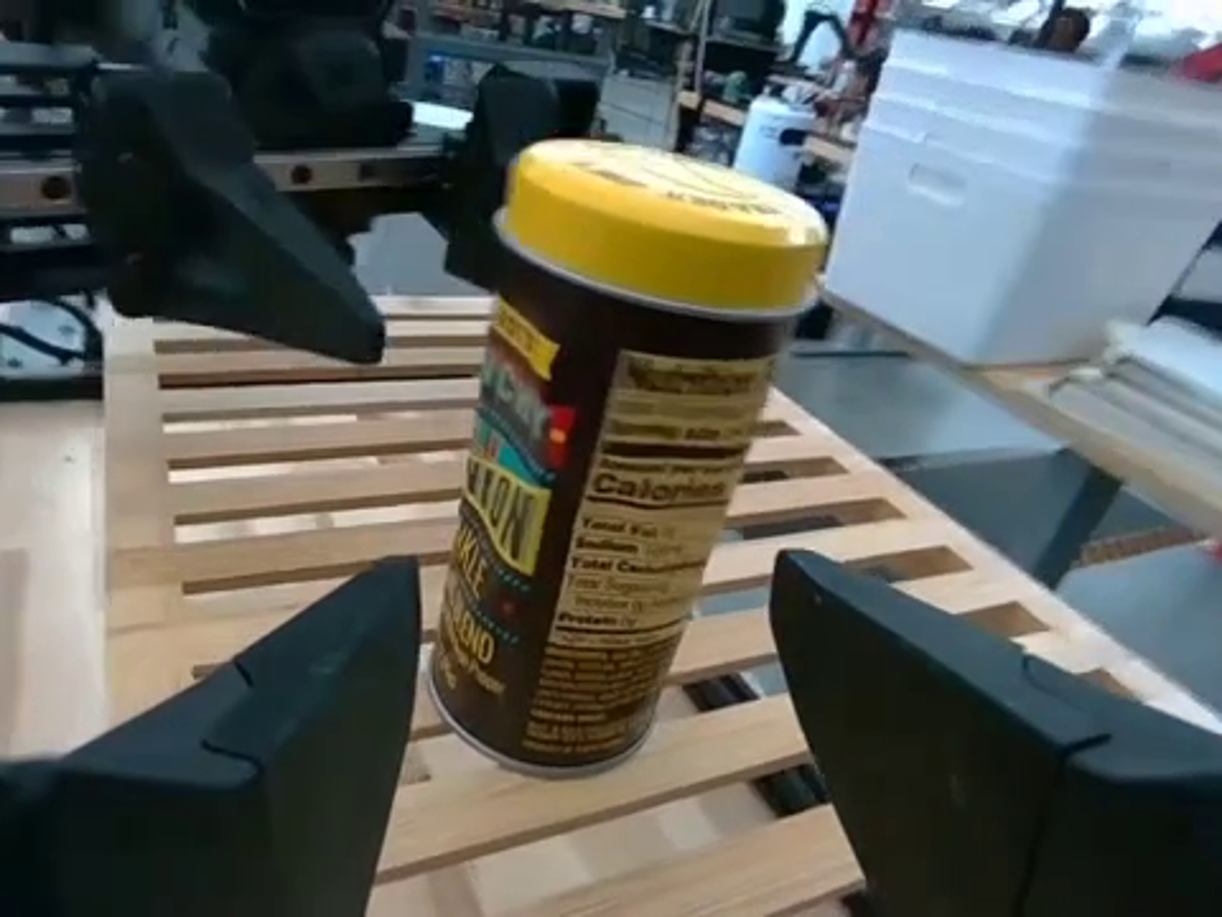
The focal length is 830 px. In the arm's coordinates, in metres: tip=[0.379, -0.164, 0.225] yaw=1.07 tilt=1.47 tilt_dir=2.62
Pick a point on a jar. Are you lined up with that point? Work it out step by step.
Jar: at (612, 459)
Spot straight below the gripper: below the picture
Error right in the picture ≈ 0.003 m
Error up in the picture ≈ 0.022 m
Picture right, in the arm's axes = (cos(yaw), sin(yaw)) = (cos(1.07), sin(1.07)) = (0.480, 0.877)
Picture up, in the arm's axes = (-sin(yaw), cos(yaw)) = (-0.877, 0.480)
Move = error right * picture right + error up * picture up = 0.003 * (0.480, 0.877) + 0.022 * (-0.877, 0.480) = (-0.018, 0.013) m
New position = tip + move = (0.379, -0.164) + (-0.018, 0.013) = (0.361, -0.151) m
Distance to move = sqrt((-0.018)^2 + 0.013^2) = 0.022 m
Lined up (within 0.02 m)? 0.022 >= 0.02, so no
